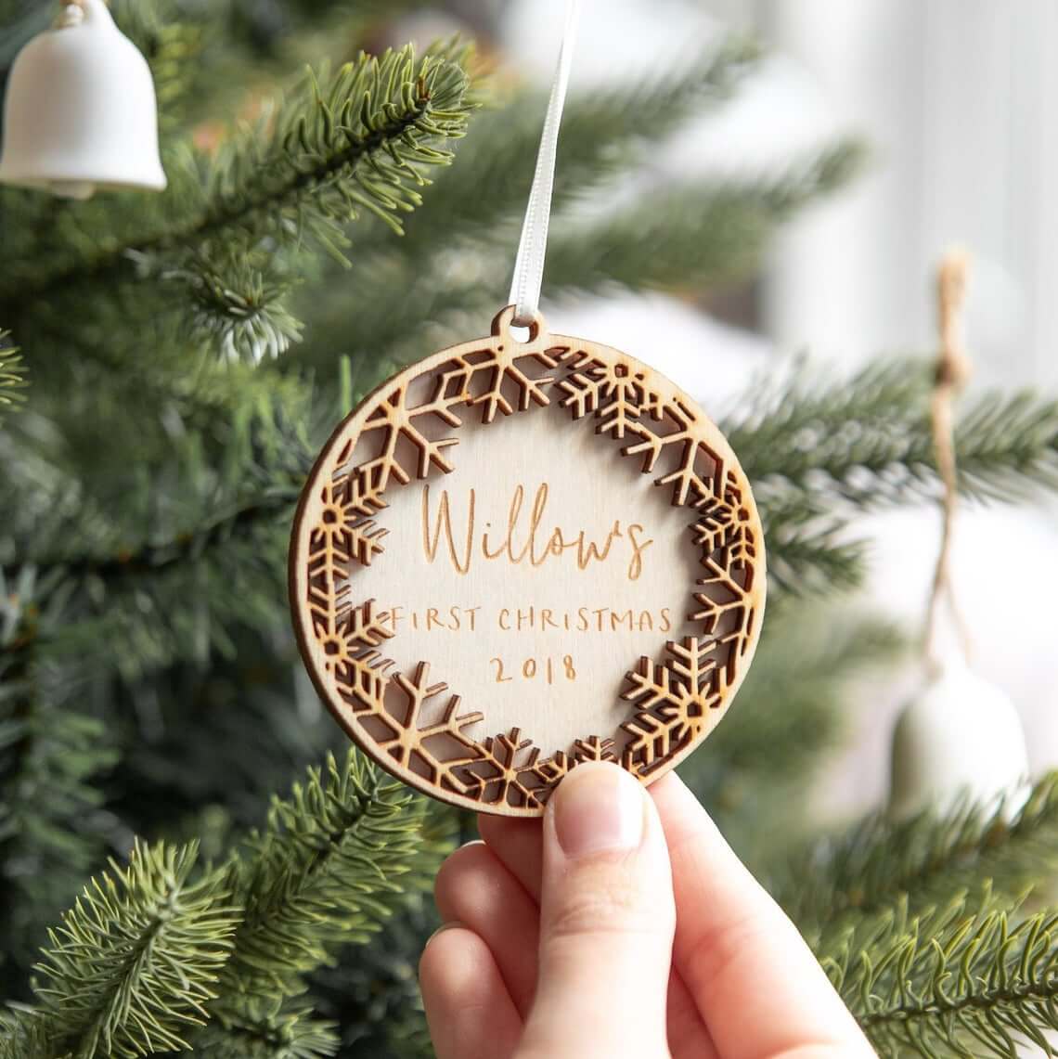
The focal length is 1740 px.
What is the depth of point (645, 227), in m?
0.443
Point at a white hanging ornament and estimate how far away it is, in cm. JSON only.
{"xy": [953, 696], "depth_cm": 37.6}
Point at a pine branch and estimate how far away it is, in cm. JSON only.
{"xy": [573, 263], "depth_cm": 43.1}
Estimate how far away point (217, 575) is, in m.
0.355
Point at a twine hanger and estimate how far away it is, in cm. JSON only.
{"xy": [945, 441], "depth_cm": 37.3}
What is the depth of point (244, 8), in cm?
42.1
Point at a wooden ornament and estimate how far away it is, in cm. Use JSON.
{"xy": [527, 570], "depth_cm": 31.8}
